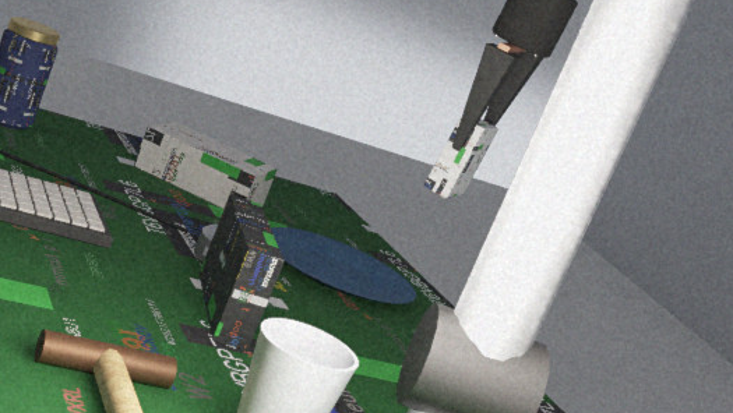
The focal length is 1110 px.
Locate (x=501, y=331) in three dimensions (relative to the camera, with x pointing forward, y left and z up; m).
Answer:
(0.767, -0.092, -0.085)

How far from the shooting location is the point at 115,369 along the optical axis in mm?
829

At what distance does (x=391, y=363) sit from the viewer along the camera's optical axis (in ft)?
3.83

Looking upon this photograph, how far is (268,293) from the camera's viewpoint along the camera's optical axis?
102.4cm

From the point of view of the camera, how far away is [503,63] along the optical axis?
1.06m

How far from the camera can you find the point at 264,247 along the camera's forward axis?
1031mm

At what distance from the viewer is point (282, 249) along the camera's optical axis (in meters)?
1.37

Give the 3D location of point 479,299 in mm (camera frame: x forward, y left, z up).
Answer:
(772, -77, -64)

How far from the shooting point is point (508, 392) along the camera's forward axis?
0.77 meters

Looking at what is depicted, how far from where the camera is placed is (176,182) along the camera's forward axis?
1478 millimetres

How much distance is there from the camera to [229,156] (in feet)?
4.92
